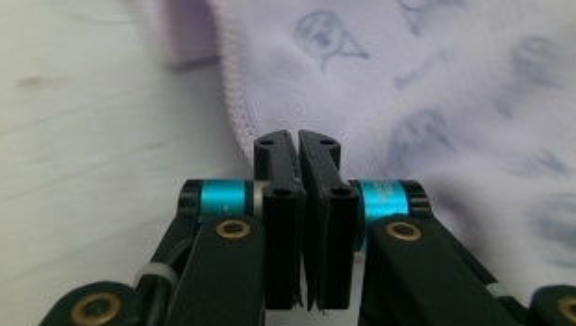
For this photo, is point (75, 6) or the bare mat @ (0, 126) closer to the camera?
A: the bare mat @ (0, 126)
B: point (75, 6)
A
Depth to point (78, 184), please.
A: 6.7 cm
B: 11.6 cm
B
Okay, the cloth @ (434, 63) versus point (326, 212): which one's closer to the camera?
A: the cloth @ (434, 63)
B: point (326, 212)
B
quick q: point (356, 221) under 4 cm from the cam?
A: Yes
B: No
B
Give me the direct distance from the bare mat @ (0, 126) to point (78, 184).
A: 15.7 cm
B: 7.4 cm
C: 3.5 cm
C
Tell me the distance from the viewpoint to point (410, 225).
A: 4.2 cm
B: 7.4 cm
B
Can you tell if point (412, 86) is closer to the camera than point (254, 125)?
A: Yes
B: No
B
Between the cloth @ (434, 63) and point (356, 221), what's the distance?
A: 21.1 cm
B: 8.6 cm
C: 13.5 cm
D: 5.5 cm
B
